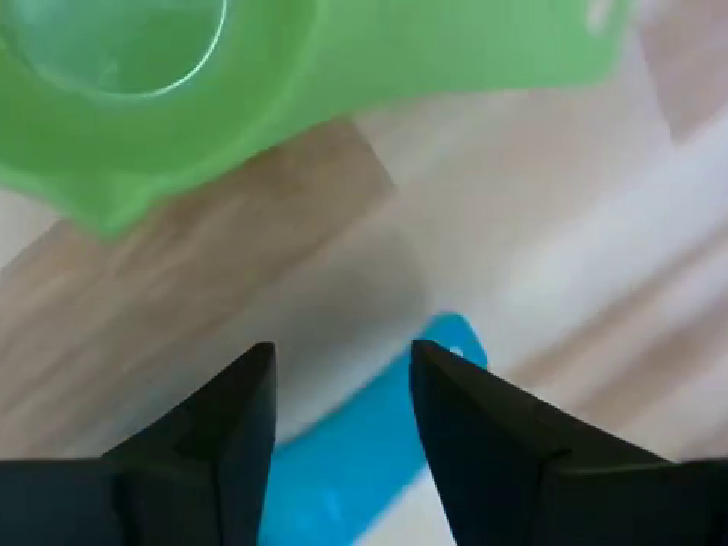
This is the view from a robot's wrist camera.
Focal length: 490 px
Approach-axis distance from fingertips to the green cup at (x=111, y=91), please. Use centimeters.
Still 1.6cm.
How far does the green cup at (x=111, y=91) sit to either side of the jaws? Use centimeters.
5.0cm to the left, roughly.
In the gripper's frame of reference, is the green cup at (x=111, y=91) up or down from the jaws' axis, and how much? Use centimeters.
That's 5.7cm up, gripper frame.
